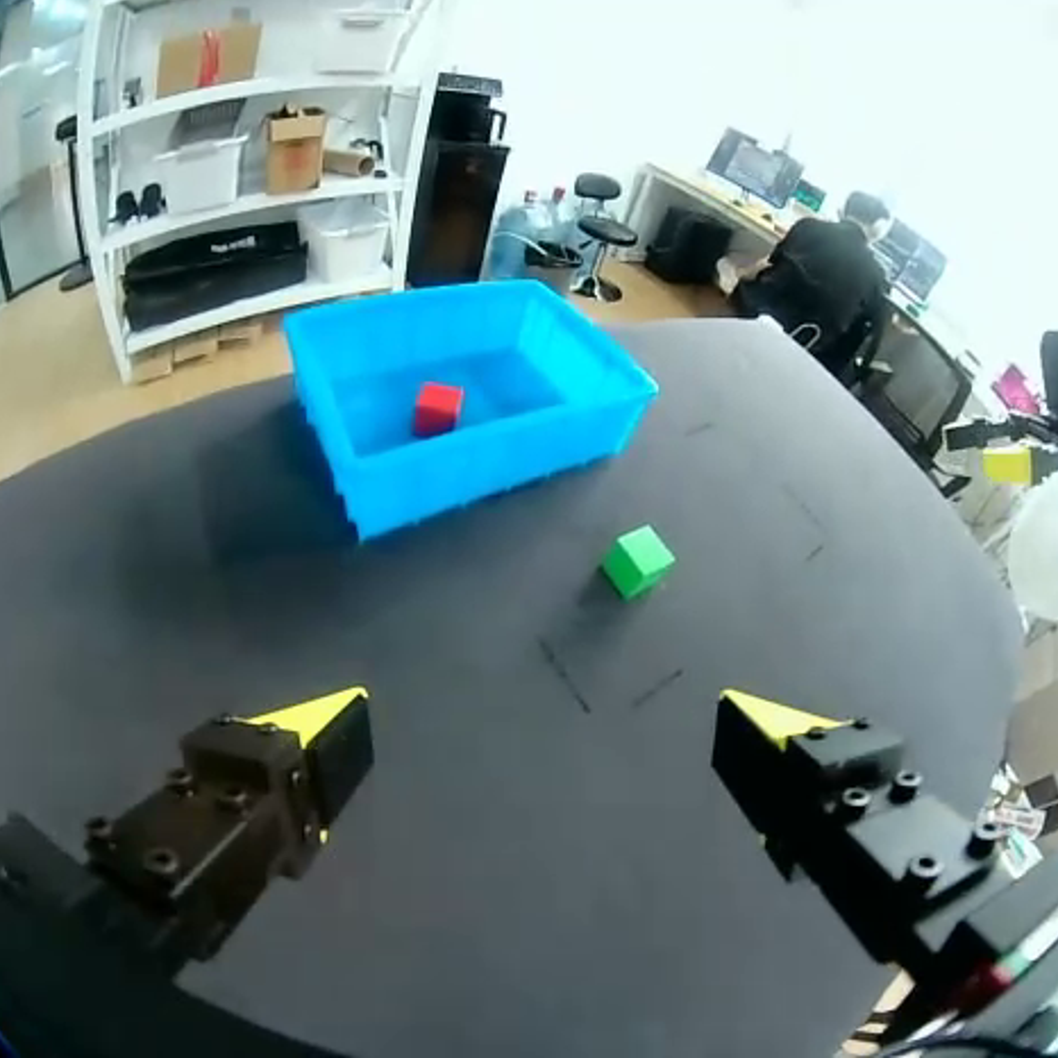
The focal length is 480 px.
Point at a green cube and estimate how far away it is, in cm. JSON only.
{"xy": [639, 559], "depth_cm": 28.3}
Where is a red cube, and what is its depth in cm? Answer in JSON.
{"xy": [437, 412], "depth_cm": 31.4}
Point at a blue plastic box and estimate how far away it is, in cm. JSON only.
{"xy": [568, 382], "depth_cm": 39.6}
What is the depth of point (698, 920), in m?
0.182
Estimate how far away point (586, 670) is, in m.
0.264
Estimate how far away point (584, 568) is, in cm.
30.6
